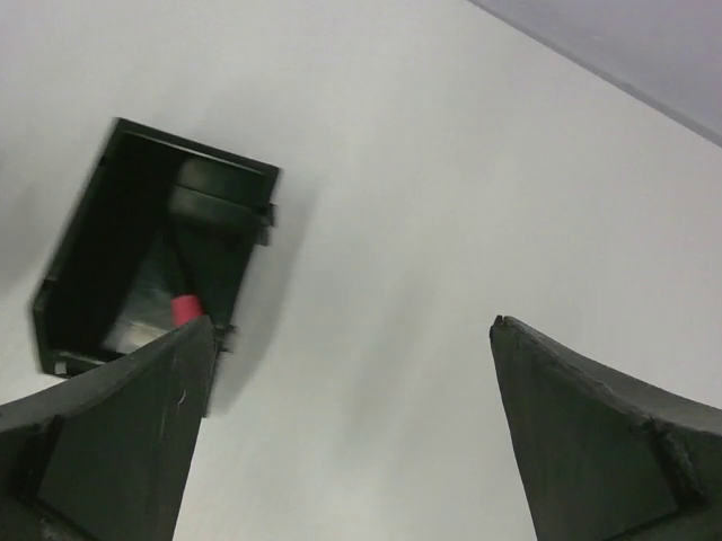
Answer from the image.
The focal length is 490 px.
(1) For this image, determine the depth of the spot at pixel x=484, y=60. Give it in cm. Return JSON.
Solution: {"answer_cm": 46.7}
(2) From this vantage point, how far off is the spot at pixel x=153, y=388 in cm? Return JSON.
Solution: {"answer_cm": 10.4}
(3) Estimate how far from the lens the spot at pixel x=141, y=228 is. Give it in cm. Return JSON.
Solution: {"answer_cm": 35.1}
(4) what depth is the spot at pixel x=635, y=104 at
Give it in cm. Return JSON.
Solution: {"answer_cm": 48.4}
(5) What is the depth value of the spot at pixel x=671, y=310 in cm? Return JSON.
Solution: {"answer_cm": 44.1}
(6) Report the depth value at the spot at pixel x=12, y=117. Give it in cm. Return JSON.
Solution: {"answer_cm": 40.0}
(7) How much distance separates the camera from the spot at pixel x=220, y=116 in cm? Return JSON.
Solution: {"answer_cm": 42.8}
